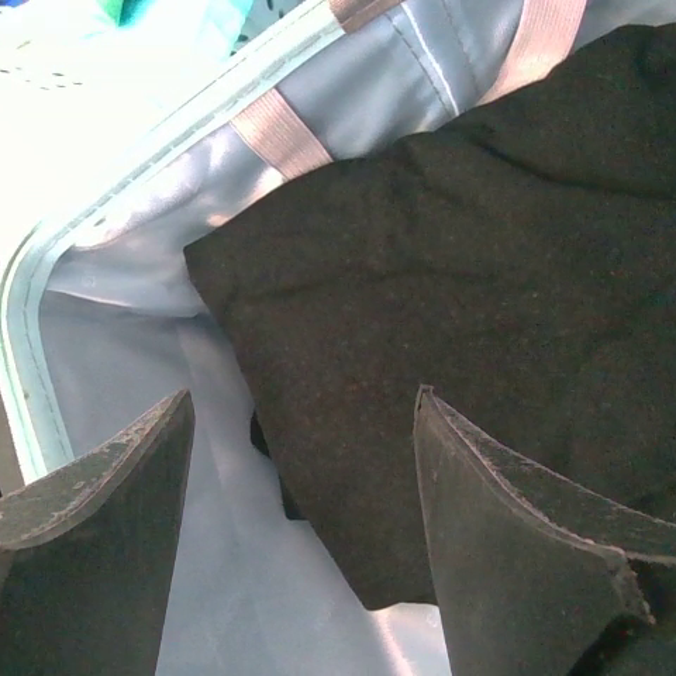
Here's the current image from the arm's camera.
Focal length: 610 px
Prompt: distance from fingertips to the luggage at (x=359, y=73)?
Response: 156 millimeters

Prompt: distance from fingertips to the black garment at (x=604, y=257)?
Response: 152 millimeters

